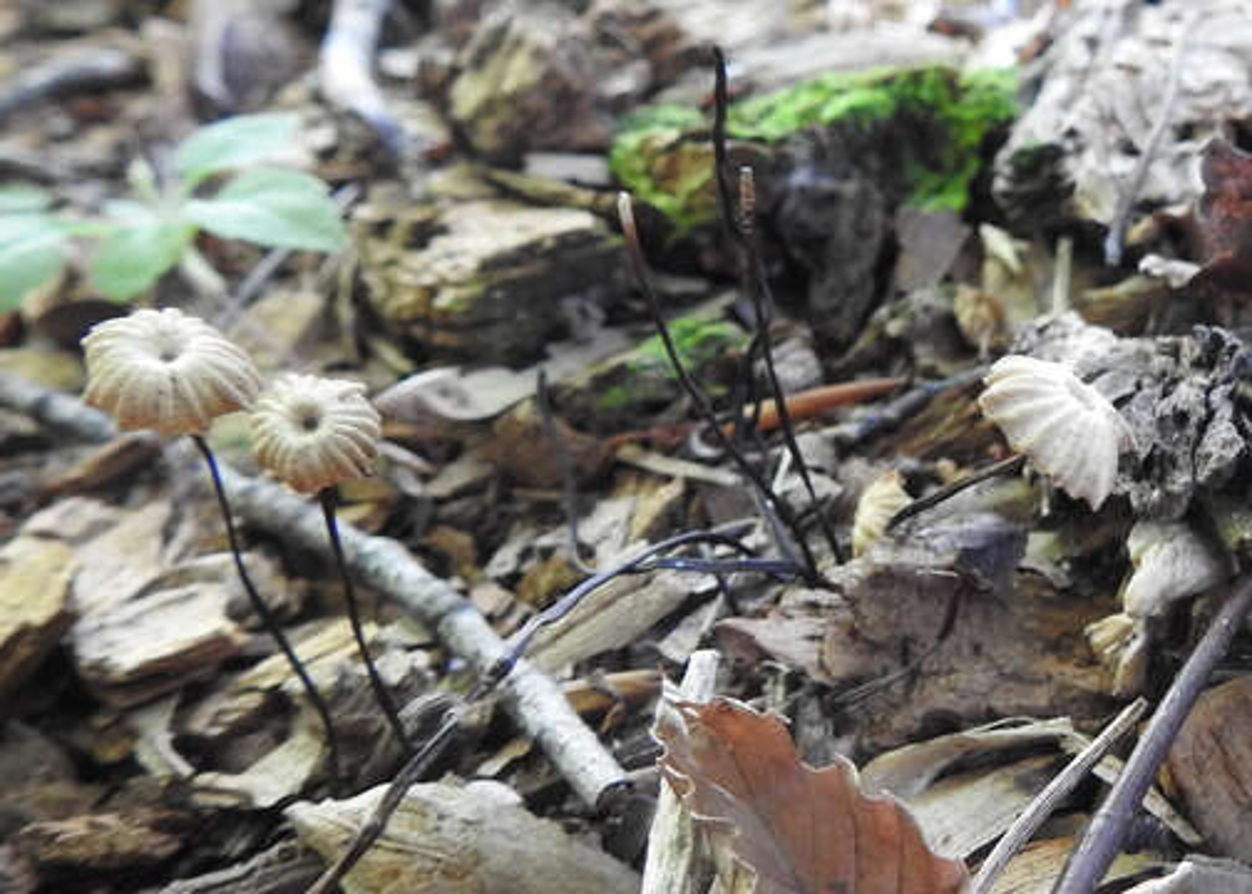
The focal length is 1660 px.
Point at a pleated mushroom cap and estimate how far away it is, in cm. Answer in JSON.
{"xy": [167, 373], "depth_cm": 13.5}
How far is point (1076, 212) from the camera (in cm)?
18.1
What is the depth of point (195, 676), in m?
0.17
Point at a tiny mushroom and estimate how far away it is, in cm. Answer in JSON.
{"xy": [1056, 425], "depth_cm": 13.0}
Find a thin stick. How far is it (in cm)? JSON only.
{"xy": [763, 324], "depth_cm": 14.6}
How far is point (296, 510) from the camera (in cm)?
17.8
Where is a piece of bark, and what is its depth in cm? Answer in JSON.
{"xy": [100, 843], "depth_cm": 14.7}
